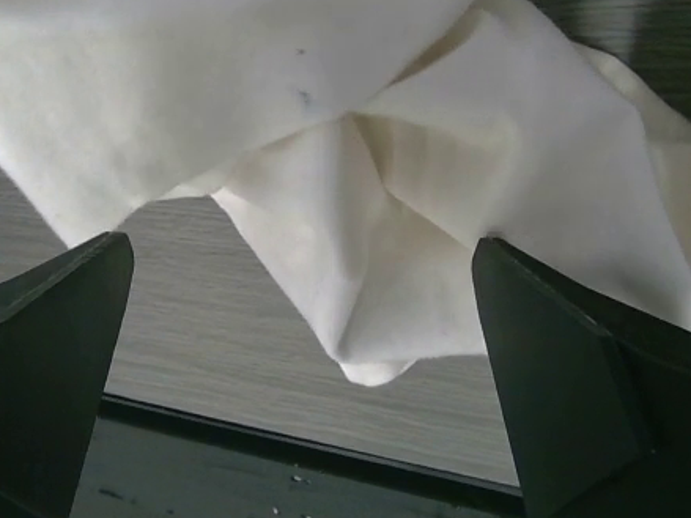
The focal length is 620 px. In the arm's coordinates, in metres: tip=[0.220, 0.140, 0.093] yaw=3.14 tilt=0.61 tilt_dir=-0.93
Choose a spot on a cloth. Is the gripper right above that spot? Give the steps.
Cloth: at (235, 2)
Where the gripper would land: (310, 234)
Error right in the picture ~ -0.011 m
Error up in the picture ~ 0.058 m
Picture right, in the arm's axes = (cos(yaw), sin(yaw)) = (cos(3.14), sin(3.14)) = (-1.000, 0.002)
Picture up, in the arm's axes = (-sin(yaw), cos(yaw)) = (-0.002, -1.000)
Move = error right * picture right + error up * picture up = -0.011 * (-1.000, 0.002) + 0.058 * (-0.002, -1.000) = (0.011, -0.058) m
Goal = tip + move = (0.220, 0.140) + (0.011, -0.058) = (0.231, 0.082) m
Distance to move = sqrt(0.011**2 + (-0.058)**2) = 0.059 m
Lined up (within 0.02 m)? 0.059 >= 0.02, so no
